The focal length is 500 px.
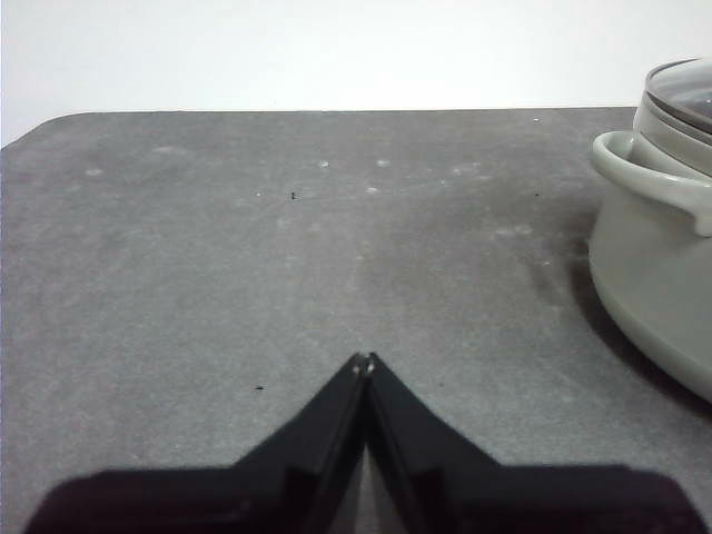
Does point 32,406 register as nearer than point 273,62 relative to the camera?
Yes

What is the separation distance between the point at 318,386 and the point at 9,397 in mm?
168

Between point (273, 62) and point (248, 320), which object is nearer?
point (248, 320)

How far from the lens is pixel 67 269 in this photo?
14.95 inches

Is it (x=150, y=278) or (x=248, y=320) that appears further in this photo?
(x=150, y=278)

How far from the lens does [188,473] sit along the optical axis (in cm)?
5.7

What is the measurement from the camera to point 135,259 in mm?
392

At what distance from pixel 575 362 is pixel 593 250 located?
0.075 m

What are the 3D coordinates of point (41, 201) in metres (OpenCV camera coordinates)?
(-0.302, -0.062, 0.476)

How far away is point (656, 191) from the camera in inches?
8.79

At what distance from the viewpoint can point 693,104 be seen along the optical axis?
1.045ft

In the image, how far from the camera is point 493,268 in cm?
38.5

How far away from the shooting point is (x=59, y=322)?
12.95 inches

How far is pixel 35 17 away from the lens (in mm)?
653

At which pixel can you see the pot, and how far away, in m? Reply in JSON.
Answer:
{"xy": [656, 268], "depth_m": 0.257}

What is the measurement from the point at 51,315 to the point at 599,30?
724 mm

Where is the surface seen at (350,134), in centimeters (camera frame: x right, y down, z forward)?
(-1.7, -17.1, 64.5)

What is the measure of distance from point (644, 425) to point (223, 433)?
0.216 metres
